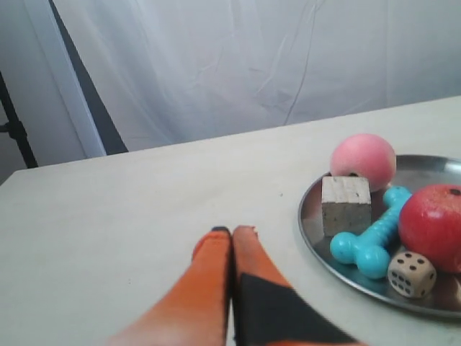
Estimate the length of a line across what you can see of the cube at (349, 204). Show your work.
Actual span ≈ 4.8 cm
Opposite edges: (322, 206), (370, 204)
Span in pixels = sqrt((370 - 322)^2 + (206 - 204)^2) = 48 px
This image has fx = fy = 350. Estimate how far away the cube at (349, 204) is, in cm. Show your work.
Distance from the camera = focal length * actual span / span in pixels = 350 * 4.8 / 48 = 35.0 cm
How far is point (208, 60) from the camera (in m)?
0.784
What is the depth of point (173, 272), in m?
0.393
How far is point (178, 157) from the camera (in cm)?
65.1
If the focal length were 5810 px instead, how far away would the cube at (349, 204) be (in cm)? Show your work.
Distance from the camera = focal length * actual span / span in pixels = 5810 * 4.8 / 48 = 581.0 cm
